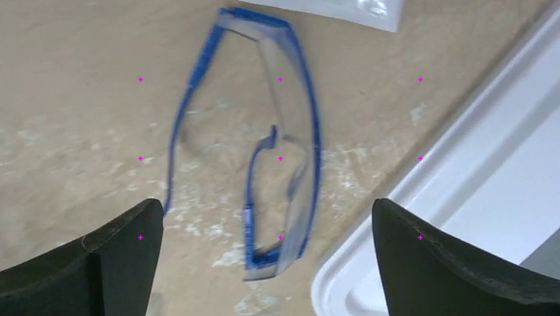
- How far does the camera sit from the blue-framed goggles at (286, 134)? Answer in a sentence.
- The camera is 23.9 cm from the blue-framed goggles at (286, 134).
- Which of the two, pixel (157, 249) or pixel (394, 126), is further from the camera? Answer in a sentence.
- My answer is pixel (394, 126).
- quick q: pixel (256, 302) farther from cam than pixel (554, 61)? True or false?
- True
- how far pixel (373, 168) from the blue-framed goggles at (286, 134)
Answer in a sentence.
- The distance is about 5.5 cm.
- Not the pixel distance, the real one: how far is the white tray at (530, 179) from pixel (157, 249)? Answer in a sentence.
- It's about 21.0 cm.
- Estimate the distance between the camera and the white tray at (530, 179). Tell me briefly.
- Close to 24.0 cm.
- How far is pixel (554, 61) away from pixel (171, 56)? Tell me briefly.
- Straight line: 20.3 cm.
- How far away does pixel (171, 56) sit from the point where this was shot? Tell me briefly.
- Somewhere near 22.3 cm.
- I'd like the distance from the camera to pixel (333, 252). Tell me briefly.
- Depth: 25.7 cm.
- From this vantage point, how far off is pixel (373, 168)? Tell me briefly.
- Approximately 24.8 cm.
